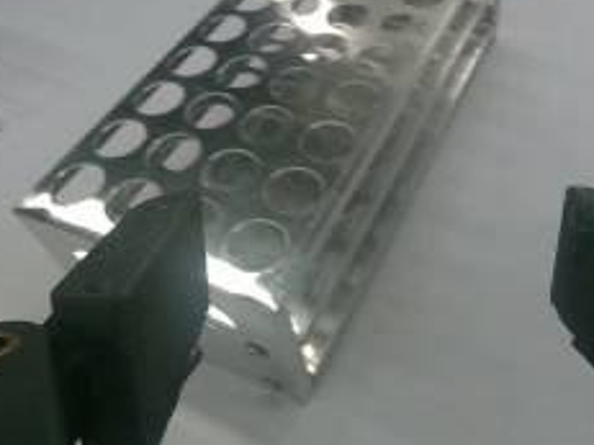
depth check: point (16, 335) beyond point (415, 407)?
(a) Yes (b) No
b
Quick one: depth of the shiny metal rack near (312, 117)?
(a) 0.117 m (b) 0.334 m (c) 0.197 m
c
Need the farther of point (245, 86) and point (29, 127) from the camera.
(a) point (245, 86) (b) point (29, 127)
b
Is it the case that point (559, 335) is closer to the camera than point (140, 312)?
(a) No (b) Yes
a
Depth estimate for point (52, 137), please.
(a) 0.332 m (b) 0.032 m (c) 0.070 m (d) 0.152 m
a
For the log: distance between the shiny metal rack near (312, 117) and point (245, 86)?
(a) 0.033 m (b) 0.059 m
a
